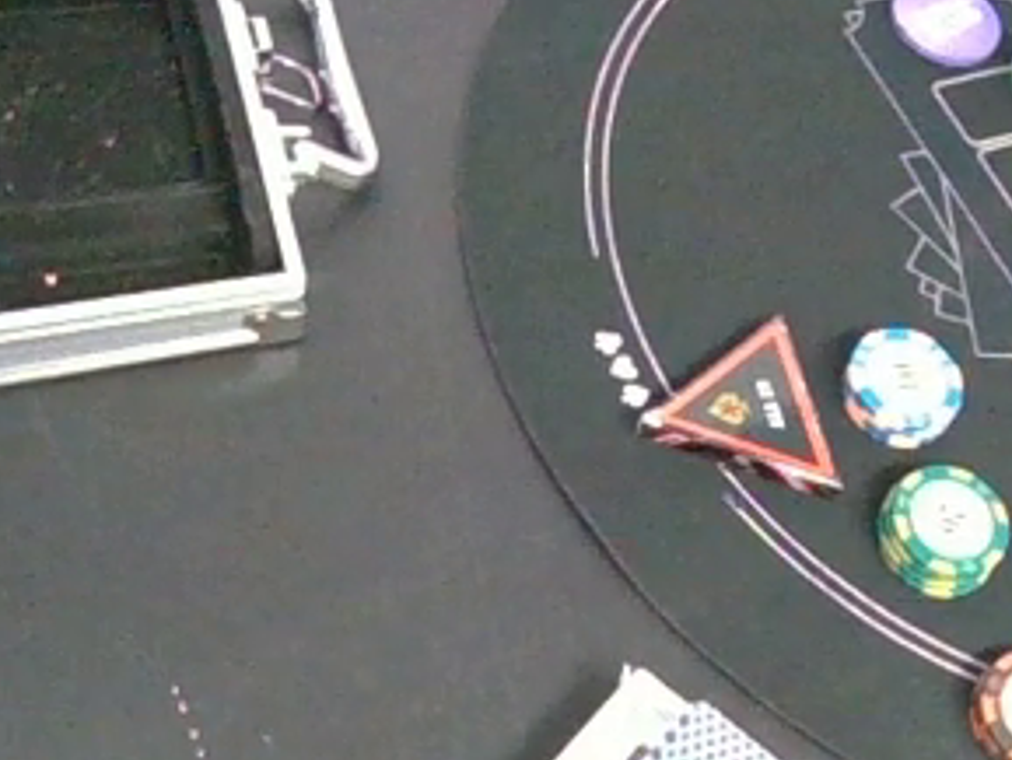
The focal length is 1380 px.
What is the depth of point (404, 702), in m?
0.398
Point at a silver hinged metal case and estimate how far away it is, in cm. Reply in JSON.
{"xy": [134, 148], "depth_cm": 45.5}
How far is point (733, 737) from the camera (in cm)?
37.8
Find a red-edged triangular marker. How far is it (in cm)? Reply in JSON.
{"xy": [751, 411], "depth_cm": 45.3}
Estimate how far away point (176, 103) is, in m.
0.465
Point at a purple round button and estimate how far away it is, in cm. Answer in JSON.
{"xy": [943, 19], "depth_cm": 57.1}
